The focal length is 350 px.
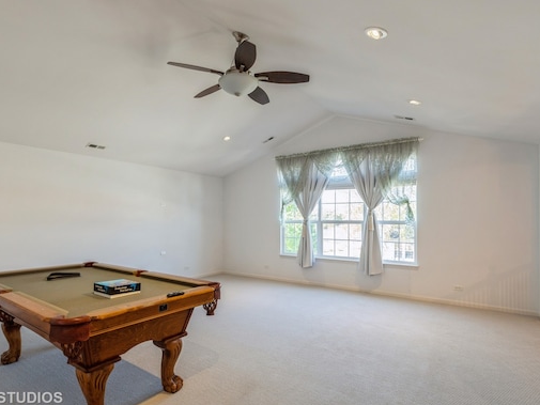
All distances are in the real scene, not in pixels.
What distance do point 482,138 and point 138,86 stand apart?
4842mm

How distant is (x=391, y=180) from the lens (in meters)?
5.80

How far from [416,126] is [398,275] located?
7.96 feet

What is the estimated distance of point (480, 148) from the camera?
525 centimetres

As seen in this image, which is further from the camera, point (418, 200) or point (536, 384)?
point (418, 200)

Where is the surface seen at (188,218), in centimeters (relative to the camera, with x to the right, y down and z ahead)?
(-171, 33, 716)

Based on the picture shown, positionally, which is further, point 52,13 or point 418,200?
point 418,200

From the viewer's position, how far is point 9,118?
3907 mm

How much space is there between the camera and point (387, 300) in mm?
5547

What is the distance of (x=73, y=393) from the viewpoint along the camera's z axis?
2.59 m

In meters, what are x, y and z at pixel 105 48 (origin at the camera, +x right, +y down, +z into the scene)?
(-1.58, -1.48, 3.21)

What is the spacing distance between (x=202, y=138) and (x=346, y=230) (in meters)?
3.07

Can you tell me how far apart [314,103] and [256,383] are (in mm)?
4286

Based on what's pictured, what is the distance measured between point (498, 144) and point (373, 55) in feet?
10.6

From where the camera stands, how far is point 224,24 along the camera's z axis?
315 cm

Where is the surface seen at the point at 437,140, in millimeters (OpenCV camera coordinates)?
(2618, -977, 5546)

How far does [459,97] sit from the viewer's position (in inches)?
143

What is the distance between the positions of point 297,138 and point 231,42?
3538 millimetres

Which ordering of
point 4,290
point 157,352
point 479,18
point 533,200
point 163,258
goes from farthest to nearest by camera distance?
point 163,258
point 533,200
point 157,352
point 4,290
point 479,18

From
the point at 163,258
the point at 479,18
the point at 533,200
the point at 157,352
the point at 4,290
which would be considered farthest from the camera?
the point at 163,258

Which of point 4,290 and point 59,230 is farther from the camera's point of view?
point 59,230

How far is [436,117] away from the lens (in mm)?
4666

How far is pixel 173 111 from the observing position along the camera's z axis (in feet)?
15.3
